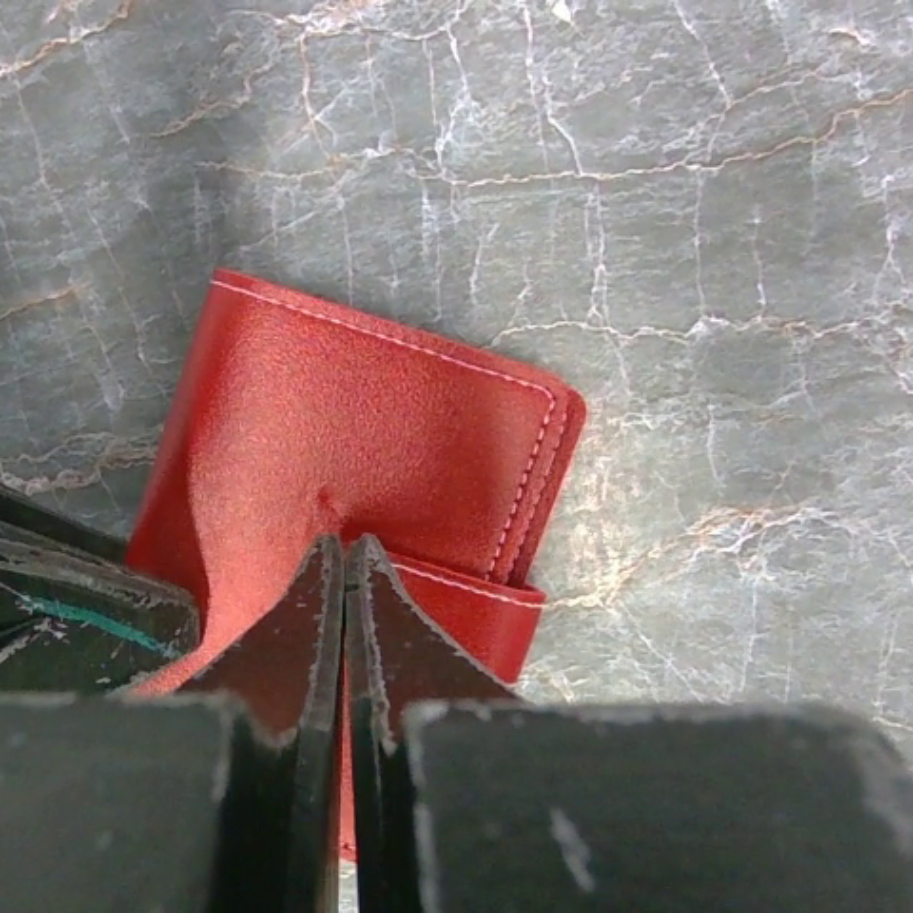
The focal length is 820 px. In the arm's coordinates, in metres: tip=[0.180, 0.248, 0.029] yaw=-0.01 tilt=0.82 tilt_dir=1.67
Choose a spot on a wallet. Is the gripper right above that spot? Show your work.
Wallet: at (356, 427)
Spot straight below the gripper: (362, 529)
Gap right in the image ≈ 0.001 m
Gap up in the image ≈ 0.022 m
Image right, in the arm's axes = (cos(yaw), sin(yaw)) = (cos(-0.01), sin(-0.01)) = (1.000, -0.010)
Image up, in the arm's axes = (-sin(yaw), cos(yaw)) = (0.010, 1.000)
Move = gap right · image right + gap up · image up = 0.001 · (1.000, -0.010) + 0.022 · (0.010, 1.000) = (0.001, 0.022) m
Target = tip + move = (0.180, 0.248) + (0.001, 0.022) = (0.181, 0.270) m
Distance to move = √(0.001² + 0.022²) = 0.022 m
Lined up (within 0.02 m)? 0.022 ≥ 0.02, so no
